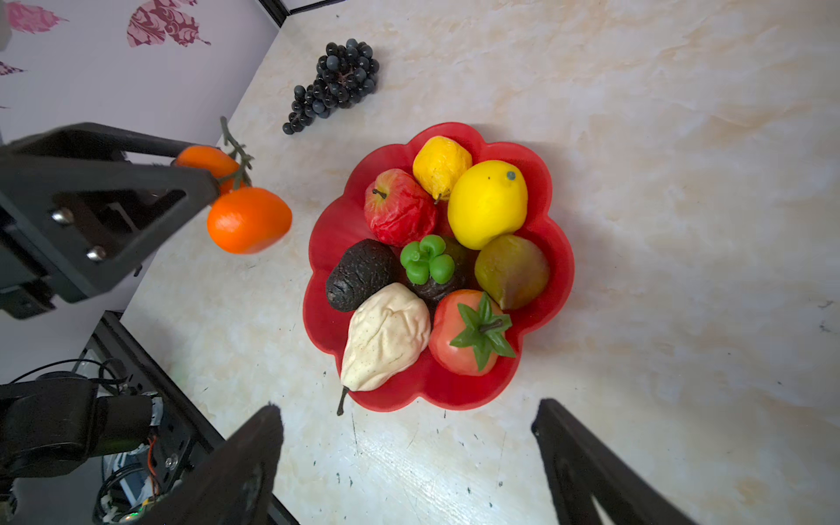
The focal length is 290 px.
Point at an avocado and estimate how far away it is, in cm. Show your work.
Position in the image: (369, 267)
Opposite edges: (326, 296), (392, 251)
Size in pixels = √((392 − 326)² + (296 − 251)²) = 80 px
Actual size ≈ 7.2 cm
Depth = focal length × actual size / size in pixels = 290 × 7.2 / 80 = 26.1 cm
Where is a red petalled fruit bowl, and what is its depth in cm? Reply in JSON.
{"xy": [456, 392], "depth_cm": 21.8}
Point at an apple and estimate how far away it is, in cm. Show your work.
Position in the image: (400, 212)
Opposite edges: (369, 227), (425, 190)
Size in pixels = √((425 − 369)² + (227 − 190)²) = 67 px
Actual size ≈ 6.3 cm
Depth = focal length × actual size / size in pixels = 290 × 6.3 / 67 = 27.3 cm
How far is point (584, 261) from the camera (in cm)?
25.2
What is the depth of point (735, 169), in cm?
22.8
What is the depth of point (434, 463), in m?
0.250
